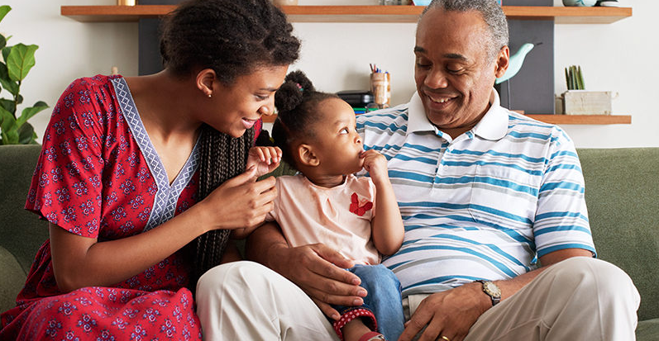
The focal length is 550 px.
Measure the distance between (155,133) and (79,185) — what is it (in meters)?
0.22

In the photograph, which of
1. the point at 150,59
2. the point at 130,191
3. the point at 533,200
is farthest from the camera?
the point at 150,59

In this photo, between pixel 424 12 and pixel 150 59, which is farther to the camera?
pixel 150 59

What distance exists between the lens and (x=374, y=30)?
3.67 meters

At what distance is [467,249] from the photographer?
56.8 inches

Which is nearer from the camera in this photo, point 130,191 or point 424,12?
point 130,191

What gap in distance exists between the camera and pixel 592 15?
3399 mm

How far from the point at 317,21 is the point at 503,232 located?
8.18 ft

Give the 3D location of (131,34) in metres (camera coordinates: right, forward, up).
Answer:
(-1.31, 3.66, 0.90)

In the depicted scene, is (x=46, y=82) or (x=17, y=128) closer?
(x=17, y=128)

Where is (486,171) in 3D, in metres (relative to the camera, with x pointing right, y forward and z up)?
(0.44, 1.54, 0.00)

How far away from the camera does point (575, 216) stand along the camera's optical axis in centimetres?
144

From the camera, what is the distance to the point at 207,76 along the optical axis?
1233mm

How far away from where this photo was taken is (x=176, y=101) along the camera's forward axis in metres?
1.30

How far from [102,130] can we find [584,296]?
1.04 meters

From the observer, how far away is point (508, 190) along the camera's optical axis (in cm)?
151

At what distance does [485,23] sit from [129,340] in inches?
49.5

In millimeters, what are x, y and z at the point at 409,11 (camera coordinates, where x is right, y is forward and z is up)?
(493, 3372, 976)

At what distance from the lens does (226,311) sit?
1108 millimetres

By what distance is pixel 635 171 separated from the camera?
1777 millimetres

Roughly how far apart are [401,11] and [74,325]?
282 cm

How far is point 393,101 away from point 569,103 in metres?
1.12

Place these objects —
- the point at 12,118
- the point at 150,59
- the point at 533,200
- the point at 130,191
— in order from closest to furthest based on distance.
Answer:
the point at 130,191, the point at 533,200, the point at 12,118, the point at 150,59
